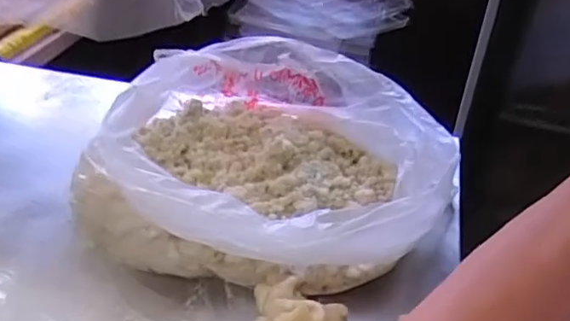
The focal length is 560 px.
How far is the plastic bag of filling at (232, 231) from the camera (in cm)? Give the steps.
Edges: (86, 145), (452, 193)
Physical span ~ 36.3 cm
Apparent span = sqrt((452 - 86)**2 + (193 - 145)**2) = 369 px
Distance = focal length * physical span / apparent span = 560 * 36.3 / 369 = 55.1 cm
